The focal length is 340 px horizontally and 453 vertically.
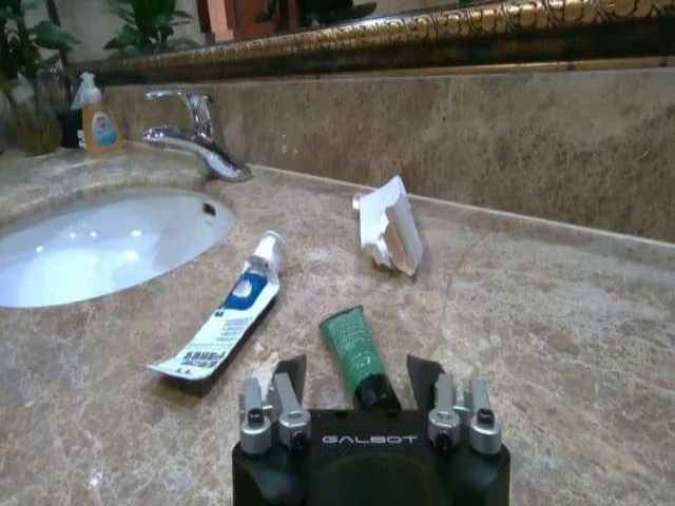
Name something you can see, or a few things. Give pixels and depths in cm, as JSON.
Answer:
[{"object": "marble counter", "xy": [548, 317], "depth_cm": 26.7}, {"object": "green stick", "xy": [355, 355], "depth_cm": 22.0}]

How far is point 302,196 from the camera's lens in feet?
1.769

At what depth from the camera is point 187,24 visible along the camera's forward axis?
1431 mm

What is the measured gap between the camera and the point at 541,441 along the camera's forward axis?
18.8 centimetres

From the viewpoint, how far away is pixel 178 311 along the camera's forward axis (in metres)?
0.313

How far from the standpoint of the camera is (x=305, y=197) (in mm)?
532

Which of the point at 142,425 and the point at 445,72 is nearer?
the point at 142,425

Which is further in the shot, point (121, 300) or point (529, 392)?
point (121, 300)

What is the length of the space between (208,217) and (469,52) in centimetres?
45.2

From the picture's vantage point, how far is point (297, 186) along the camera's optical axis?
57.9 cm

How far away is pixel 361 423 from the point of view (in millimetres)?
133

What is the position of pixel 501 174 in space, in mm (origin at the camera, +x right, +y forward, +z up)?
(196, 416, 77)

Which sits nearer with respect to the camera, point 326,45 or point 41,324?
point 41,324

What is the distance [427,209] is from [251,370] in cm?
29.8

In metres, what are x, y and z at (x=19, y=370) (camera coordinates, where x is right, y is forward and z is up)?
(-0.248, 0.265, -0.065)

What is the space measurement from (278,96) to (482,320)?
48.5 centimetres

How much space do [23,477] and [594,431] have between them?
0.321 m

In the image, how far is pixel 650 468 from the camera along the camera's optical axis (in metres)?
0.172
